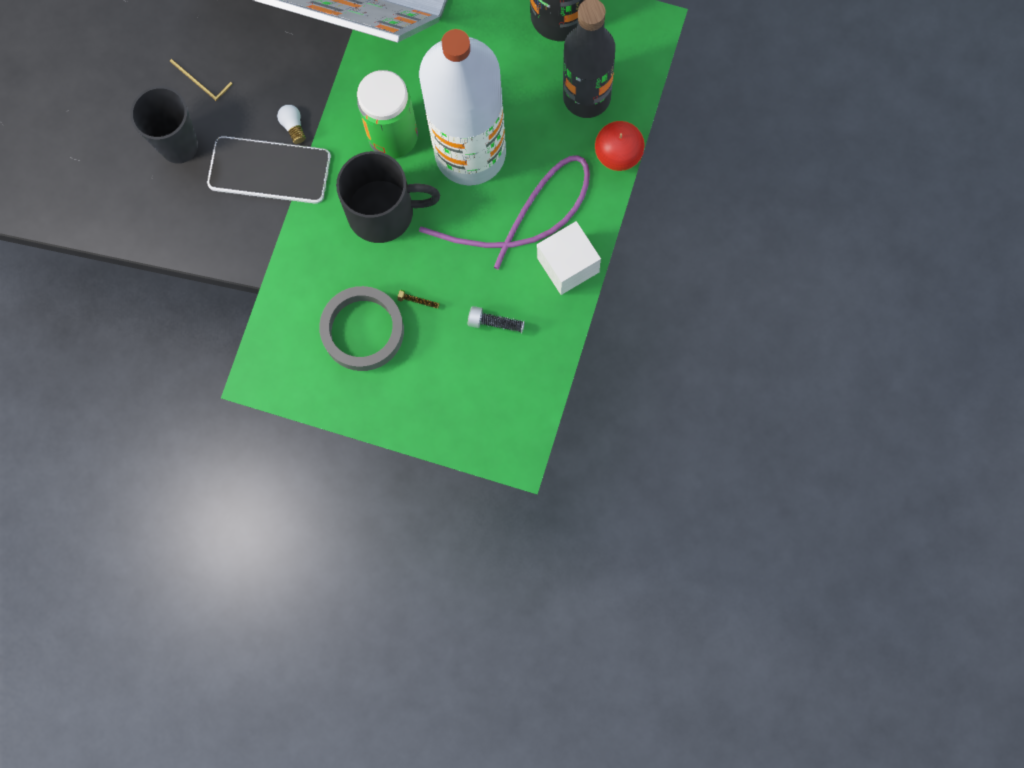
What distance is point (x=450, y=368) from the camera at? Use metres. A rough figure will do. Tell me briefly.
Point (x=450, y=368) sits 1.9 meters from the camera.
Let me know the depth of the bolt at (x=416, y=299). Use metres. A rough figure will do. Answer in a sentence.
From the viewpoint of this photo, the bolt at (x=416, y=299) is 1.9 meters away.
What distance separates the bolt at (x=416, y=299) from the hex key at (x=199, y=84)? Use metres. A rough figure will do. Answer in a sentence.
Taking depth into account, the bolt at (x=416, y=299) and the hex key at (x=199, y=84) are 0.4 meters apart.
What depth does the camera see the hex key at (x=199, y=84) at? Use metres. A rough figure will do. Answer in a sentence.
The estimated depth of the hex key at (x=199, y=84) from the camera is 2.0 meters.
